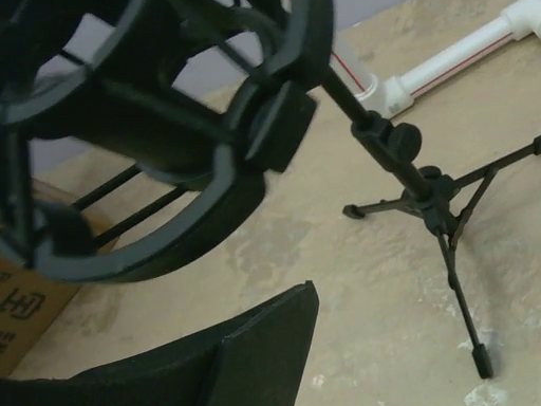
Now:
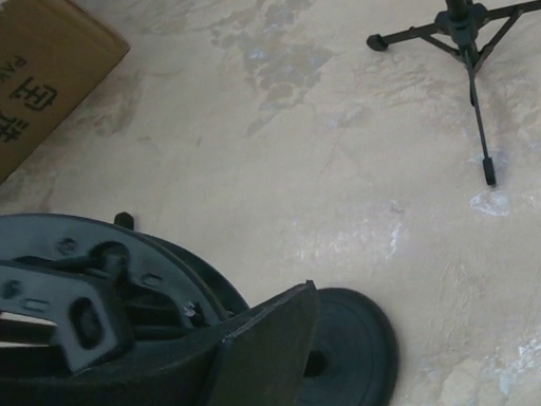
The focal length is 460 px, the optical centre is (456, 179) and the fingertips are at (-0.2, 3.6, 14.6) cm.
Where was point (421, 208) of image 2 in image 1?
out of view
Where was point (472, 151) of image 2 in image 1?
[463, 334]
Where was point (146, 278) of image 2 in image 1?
out of view
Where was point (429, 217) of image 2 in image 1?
out of view
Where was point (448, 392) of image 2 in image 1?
out of view
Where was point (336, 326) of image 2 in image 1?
out of view
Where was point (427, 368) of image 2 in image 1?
out of view
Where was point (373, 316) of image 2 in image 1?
out of view
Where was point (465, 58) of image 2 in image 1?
[437, 237]
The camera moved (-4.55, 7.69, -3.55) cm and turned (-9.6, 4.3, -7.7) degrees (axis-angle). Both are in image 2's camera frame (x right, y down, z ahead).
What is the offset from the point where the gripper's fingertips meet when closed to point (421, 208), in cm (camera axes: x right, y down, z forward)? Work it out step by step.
Same point in image 1: out of view, so can't triangulate
Estimated depth ≈ 37.5 cm
Right of the camera = (x - centre x) * depth / focal length = (421 - 456) * 37.5 / 460 = -2.9 cm
Down from the camera = (y - centre y) * depth / focal length = (208 - 179) * 37.5 / 460 = 2.4 cm
Offset = (right, down, depth) - fingertips = (-2.9, 2.4, 37.5) - (-0.2, 3.6, 14.6) = (-2.7, -1.2, 22.9) cm
Is that point where the fingertips would close? no
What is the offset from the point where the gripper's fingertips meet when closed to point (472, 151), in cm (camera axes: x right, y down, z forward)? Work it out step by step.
Same point in image 1: (463, 334)
Lens distortion: small
Without the rotation = (463, 334) rotated by (9.6, -4.3, 7.7) degrees = (414, 250)
Disparity in y = 250 - 151 = 99 px
Pixels from centre = 250 - 179 = 71 px
Depth = (focal length * move down - pixels from centre * move ahead) / disparity = (460 * 7.69 - 71 * (-3.55)) / 99 = (3537.4 - (-252.05)) / 99 = 3789.45 / 99 = 38.3 cm
Right of the camera = (x - centre x) * depth / focal length = (472 - 456) * 38.3 / 460 = 1.3 cm
Down from the camera = (y - centre y) * depth / focal length = (151 - 179) * 38.3 / 460 = -2.3 cm
Offset = (right, down, depth) - fingertips = (1.3, -2.3, 38.3) - (-0.2, 3.6, 14.6) = (1.5, -5.9, 23.7) cm
Is that point where the fingertips would close? no
